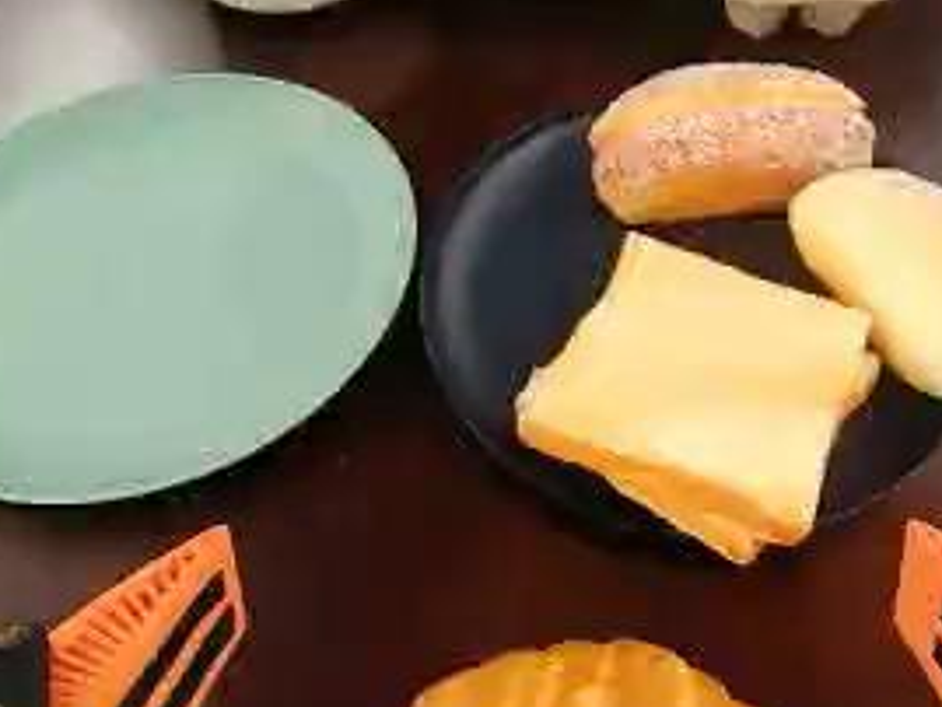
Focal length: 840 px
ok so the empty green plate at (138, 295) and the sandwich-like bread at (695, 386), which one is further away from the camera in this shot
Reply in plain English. The farther one is the empty green plate.
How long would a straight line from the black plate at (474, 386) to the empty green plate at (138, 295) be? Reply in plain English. I'd say 168 mm.
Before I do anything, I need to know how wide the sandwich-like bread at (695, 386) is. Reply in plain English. It measures about 107 mm.
